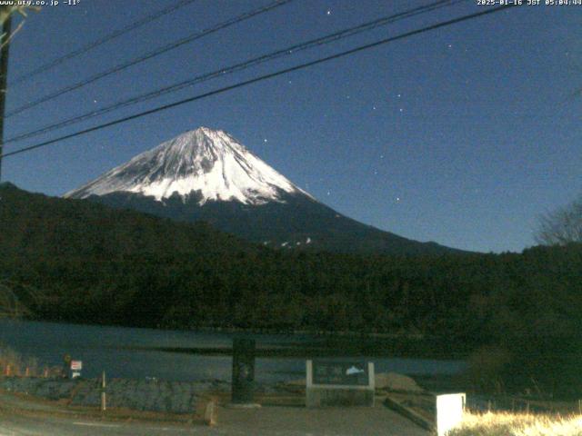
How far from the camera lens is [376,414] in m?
16.2

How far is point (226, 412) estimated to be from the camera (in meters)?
15.9

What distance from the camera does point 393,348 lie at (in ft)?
241

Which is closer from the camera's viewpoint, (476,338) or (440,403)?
(440,403)

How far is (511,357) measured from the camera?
147 feet

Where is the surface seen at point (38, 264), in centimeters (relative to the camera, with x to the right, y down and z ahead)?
(-2482, 461, 7888)

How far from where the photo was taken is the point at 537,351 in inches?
1722

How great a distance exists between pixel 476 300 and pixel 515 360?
2729 cm

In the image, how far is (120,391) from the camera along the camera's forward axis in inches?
825

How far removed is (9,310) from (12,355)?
12221 millimetres

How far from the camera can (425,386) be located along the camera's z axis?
3694 cm

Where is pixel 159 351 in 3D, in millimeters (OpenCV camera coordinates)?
(-10066, 10275, 61438)

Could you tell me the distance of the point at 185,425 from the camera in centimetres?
1413

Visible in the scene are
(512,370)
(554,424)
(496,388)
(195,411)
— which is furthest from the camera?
(512,370)

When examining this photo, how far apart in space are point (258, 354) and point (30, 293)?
4384 centimetres

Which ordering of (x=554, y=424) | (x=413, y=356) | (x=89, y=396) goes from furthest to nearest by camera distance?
(x=413, y=356) → (x=89, y=396) → (x=554, y=424)

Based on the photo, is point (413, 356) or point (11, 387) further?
point (413, 356)

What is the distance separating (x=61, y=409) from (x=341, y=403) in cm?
576

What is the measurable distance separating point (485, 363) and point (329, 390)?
2817cm

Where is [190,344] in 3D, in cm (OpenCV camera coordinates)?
(-912, 1152, 7281)

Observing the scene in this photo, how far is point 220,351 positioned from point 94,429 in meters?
49.8

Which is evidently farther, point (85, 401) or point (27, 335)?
point (27, 335)

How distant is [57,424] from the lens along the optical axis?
13.8 meters
